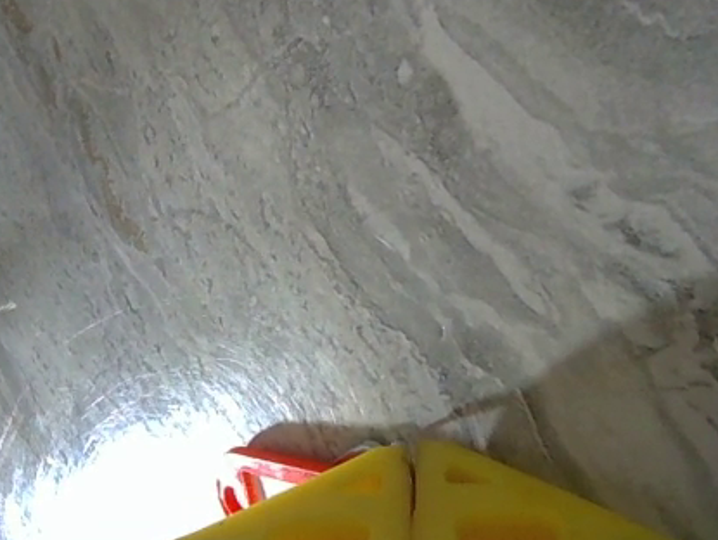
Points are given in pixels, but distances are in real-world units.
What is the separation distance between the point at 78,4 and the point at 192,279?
0.057 metres

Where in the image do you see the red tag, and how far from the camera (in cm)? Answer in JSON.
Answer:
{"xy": [262, 471], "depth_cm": 12.2}

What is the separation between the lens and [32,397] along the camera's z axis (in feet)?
0.638

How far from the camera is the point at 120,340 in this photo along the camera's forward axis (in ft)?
0.499

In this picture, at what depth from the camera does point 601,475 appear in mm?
81

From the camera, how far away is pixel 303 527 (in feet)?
0.244

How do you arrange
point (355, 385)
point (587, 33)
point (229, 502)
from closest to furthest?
point (587, 33), point (355, 385), point (229, 502)

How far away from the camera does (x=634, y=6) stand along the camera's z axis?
0.064m

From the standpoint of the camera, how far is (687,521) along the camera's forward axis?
7.5cm

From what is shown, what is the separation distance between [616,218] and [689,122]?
13 millimetres

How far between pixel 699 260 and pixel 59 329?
0.151 meters

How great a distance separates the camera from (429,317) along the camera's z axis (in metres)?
0.092

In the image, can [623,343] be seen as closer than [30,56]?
Yes

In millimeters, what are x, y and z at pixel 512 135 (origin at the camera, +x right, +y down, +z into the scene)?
(18, -16, 77)

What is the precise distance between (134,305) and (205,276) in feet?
0.091

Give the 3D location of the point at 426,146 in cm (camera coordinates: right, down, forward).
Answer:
(0.9, -1.6, 8.5)

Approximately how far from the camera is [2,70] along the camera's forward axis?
0.512ft

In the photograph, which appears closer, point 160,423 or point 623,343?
point 623,343
